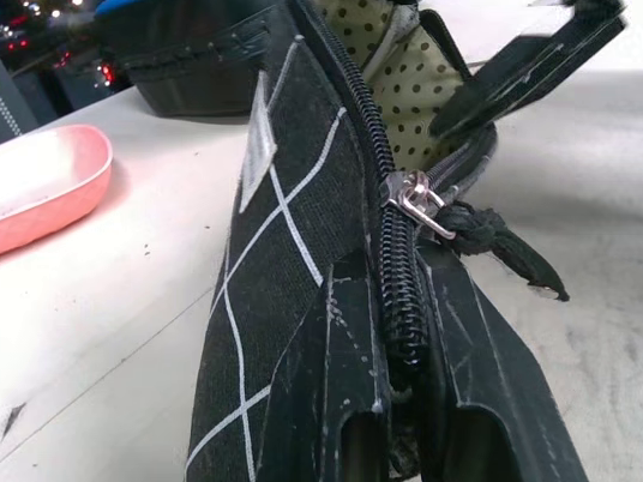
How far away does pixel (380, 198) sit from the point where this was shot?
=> 90 millimetres.
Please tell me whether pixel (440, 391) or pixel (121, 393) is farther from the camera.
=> Pixel (121, 393).
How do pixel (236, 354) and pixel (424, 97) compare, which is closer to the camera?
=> Pixel (236, 354).
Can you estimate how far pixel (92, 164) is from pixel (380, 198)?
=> 324 millimetres.
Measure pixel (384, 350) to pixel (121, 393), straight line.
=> 156 millimetres.
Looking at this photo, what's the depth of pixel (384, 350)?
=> 65 millimetres.
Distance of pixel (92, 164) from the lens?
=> 355 millimetres.
